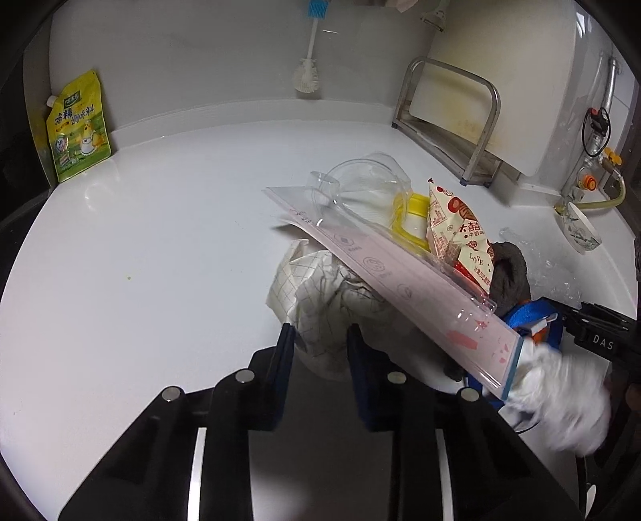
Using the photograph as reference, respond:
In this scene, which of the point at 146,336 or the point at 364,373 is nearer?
the point at 364,373

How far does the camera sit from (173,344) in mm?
125

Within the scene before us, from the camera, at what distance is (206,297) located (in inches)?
5.87

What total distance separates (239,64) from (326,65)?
0.14m

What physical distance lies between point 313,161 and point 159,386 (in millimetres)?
273

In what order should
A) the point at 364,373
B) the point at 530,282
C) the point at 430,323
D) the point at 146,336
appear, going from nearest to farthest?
1. the point at 364,373
2. the point at 430,323
3. the point at 146,336
4. the point at 530,282

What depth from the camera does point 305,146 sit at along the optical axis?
30.4 cm

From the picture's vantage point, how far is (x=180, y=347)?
0.411 ft

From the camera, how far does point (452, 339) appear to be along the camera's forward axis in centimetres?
9.9

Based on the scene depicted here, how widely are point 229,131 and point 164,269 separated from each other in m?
0.27

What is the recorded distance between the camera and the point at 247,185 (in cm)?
23.0

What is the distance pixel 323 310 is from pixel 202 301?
0.267ft

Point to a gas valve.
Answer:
(597, 124)

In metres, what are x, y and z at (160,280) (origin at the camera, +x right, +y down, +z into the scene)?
(-0.117, 0.009, 0.151)

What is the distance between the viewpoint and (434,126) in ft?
1.25

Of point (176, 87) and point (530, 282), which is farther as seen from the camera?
point (176, 87)

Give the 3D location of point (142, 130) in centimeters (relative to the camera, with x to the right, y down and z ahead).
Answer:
(-29.8, -22.9, 27.9)

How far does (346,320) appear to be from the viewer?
0.13 m
